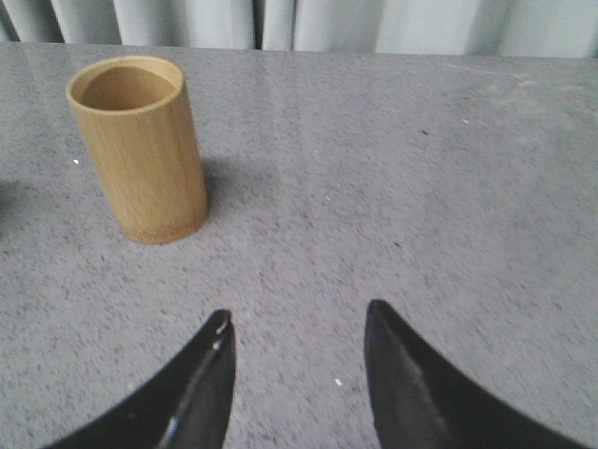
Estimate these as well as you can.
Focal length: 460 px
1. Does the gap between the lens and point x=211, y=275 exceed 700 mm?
no
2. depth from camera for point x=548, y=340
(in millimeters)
323
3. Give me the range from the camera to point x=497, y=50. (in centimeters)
66.7
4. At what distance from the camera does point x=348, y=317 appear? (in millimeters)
335
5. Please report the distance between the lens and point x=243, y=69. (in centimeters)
60.2
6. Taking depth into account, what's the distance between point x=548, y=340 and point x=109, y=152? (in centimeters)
32.8
